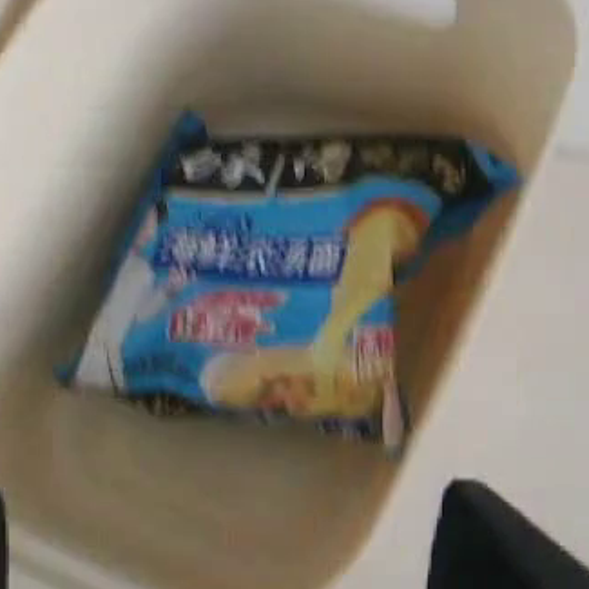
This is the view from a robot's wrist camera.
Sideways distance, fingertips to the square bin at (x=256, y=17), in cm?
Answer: right: 1.7 centimeters
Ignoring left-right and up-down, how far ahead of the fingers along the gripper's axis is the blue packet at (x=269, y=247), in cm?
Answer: approximately 21.7 centimeters
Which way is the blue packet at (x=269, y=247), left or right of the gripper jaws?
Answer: right
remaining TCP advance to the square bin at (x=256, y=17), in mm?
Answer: approximately 281 millimeters
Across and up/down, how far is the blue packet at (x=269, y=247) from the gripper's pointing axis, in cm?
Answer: right: 2.0 centimeters, down: 2.4 centimeters
